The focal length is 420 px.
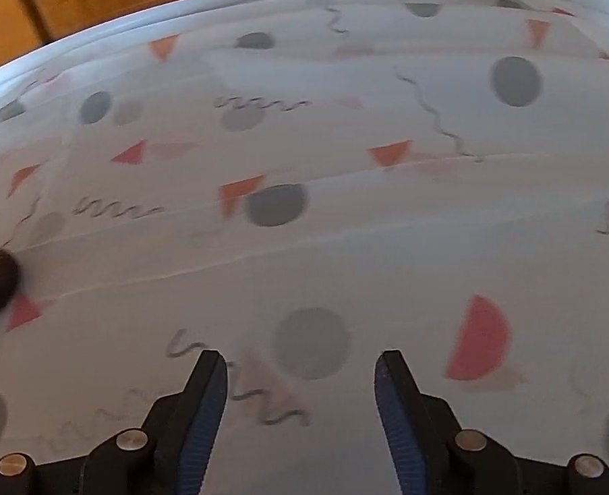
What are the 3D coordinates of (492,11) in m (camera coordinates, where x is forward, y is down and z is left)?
(0.270, -0.189, -0.152)

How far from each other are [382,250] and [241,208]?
7.4 cm

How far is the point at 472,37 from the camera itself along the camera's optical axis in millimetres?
265

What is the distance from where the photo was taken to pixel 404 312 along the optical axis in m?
0.161

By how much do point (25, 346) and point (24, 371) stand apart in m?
0.014

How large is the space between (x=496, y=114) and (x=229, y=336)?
0.618 ft

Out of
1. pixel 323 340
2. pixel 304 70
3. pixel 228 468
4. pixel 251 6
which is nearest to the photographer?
pixel 228 468

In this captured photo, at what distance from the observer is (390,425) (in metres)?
0.095

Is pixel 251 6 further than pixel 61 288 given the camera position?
Yes

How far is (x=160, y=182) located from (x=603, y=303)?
9.41 inches

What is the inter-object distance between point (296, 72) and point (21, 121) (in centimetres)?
24.3

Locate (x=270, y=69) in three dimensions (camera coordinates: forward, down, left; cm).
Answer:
(27.5, -12.6, 2.4)

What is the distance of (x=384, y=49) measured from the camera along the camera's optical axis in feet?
0.898

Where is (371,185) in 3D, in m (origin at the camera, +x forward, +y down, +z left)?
(0.205, -0.031, -0.033)

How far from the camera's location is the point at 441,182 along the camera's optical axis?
200mm

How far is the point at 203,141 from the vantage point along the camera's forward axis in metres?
0.249

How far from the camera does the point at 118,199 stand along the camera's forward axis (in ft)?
0.749

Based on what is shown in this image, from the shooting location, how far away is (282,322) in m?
0.166

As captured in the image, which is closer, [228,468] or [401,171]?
[228,468]

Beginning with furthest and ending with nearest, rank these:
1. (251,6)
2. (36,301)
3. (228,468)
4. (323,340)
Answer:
(251,6) → (36,301) → (323,340) → (228,468)

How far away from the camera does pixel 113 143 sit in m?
0.265

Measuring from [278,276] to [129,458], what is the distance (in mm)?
118

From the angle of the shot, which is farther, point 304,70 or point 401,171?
point 304,70
